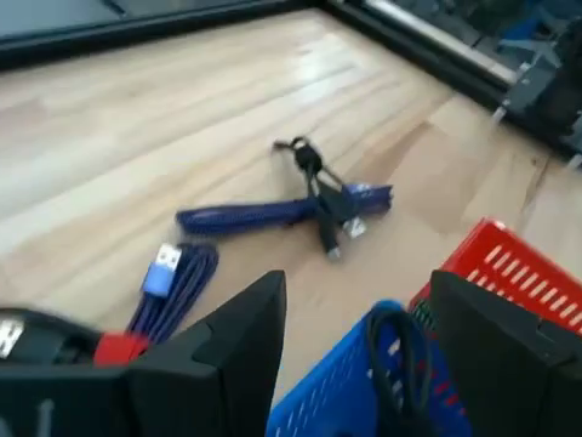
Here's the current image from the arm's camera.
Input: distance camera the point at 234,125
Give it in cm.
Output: 35 cm
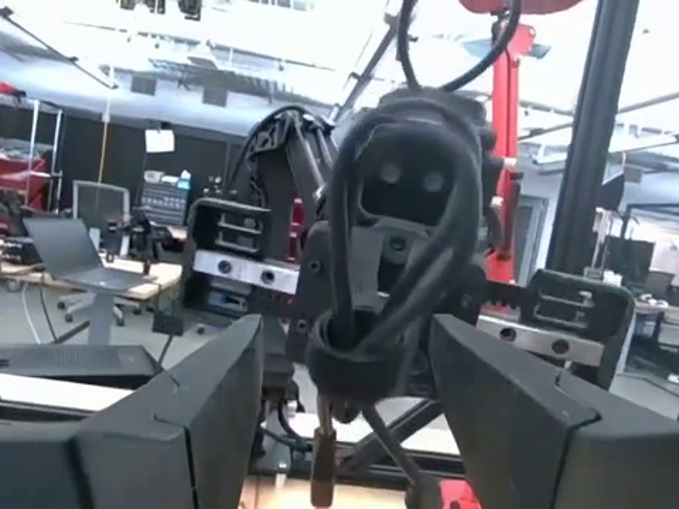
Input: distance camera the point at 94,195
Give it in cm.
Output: 367 cm
